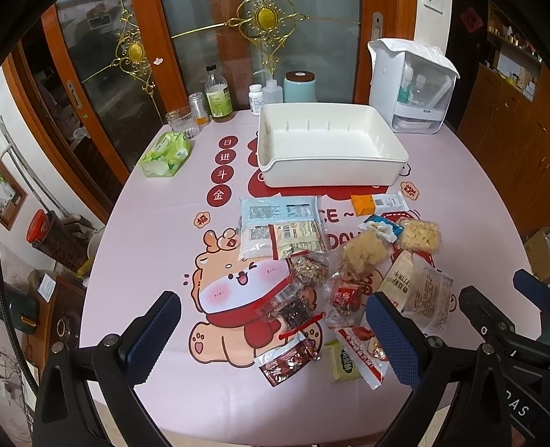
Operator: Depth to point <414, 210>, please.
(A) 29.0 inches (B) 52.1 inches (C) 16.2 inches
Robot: C
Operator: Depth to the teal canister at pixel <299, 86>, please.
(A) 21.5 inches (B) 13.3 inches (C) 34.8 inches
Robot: A
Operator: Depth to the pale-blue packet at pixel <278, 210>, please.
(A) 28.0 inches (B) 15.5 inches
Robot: B
